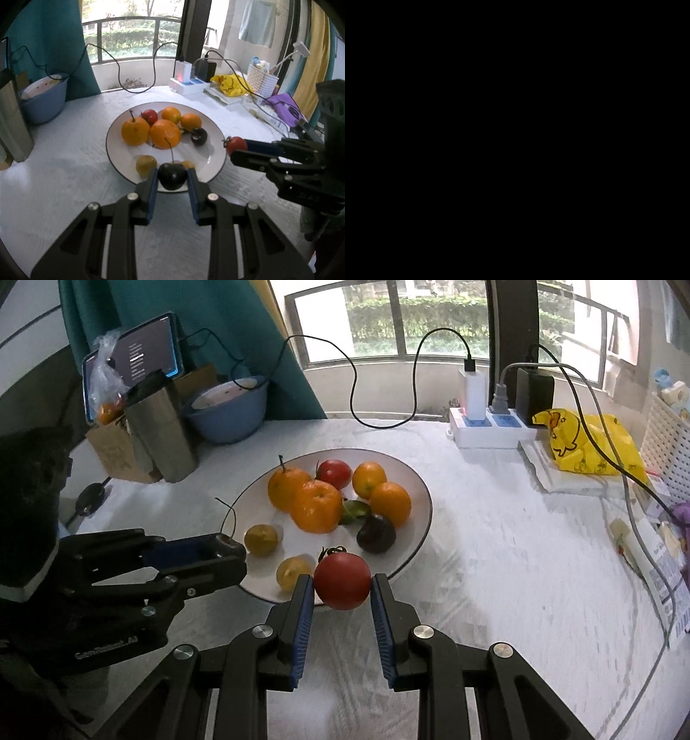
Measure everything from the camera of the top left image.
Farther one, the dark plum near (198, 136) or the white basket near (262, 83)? The white basket.
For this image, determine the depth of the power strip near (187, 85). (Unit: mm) Approximately 334 mm.
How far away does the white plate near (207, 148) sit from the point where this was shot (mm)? Approximately 207 mm.
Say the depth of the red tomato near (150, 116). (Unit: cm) Approximately 21.3 cm.
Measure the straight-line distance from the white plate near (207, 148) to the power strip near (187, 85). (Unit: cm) Approximately 20.5 cm.
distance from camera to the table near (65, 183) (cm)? Approximately 13.2 cm.
